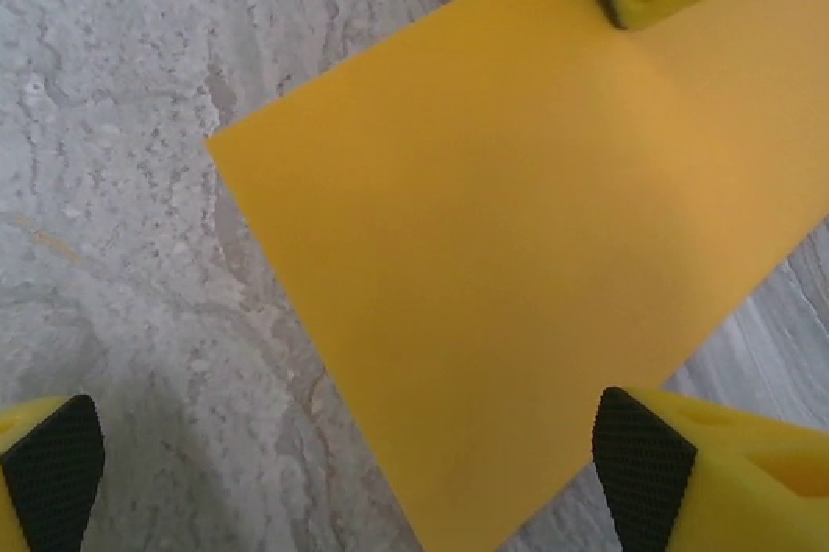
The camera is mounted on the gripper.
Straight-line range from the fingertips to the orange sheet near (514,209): 1.8 inches.
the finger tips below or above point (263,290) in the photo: Below.
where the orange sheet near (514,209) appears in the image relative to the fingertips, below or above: Above.
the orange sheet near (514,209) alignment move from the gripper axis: Right 1.2 inches, then up 0.9 inches.
